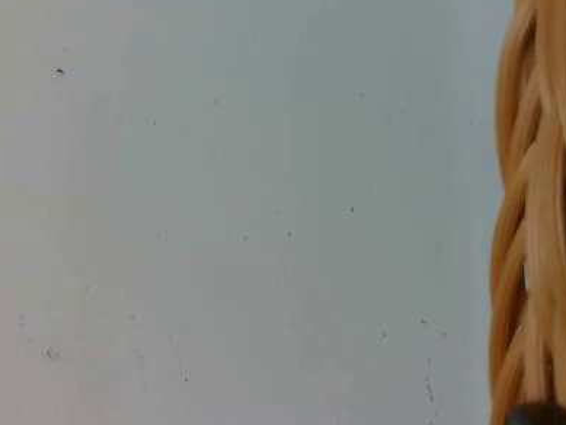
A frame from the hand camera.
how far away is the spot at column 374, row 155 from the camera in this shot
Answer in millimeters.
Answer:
The spot at column 374, row 155 sits about 314 millimeters away.
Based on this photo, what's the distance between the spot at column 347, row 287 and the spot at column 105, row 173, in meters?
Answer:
Around 0.092 meters, point to point.
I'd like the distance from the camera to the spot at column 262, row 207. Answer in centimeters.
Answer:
29.2 centimeters from the camera.
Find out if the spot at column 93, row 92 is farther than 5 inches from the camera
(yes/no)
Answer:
Yes.
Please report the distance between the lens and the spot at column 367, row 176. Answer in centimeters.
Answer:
Its depth is about 31.2 centimeters.
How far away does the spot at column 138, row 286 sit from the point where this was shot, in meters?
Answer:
Looks like 0.271 meters.
